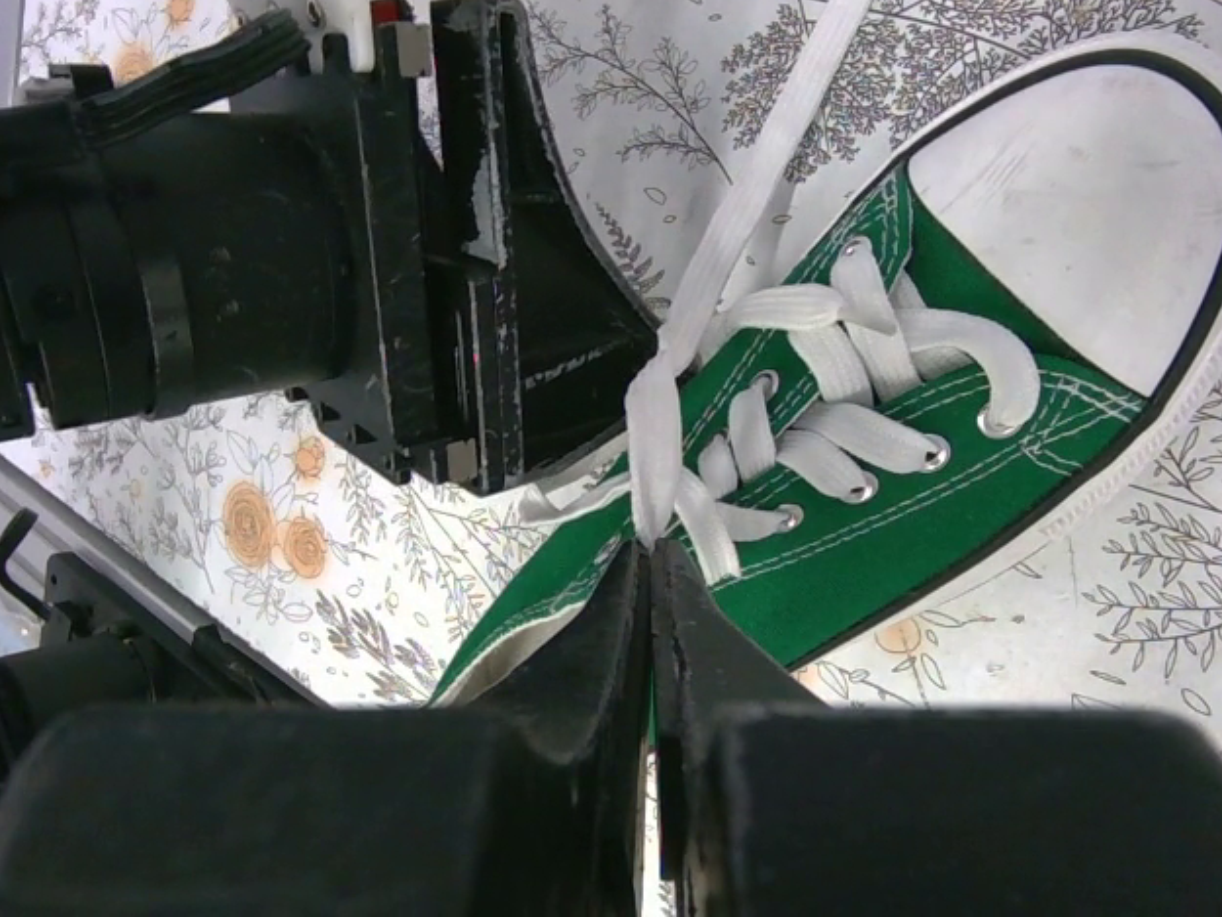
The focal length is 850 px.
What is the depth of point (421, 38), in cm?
15.1
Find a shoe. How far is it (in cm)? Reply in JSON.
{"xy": [933, 397], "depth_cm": 18.2}
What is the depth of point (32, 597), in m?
0.477
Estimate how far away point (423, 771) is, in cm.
3.3
